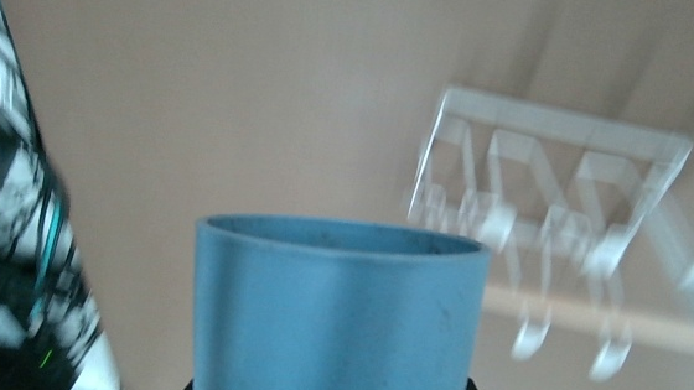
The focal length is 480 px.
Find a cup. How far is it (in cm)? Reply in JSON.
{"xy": [337, 326], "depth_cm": 9.5}
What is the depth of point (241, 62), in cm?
43.4
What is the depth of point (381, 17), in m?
0.393
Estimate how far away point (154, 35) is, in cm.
42.7
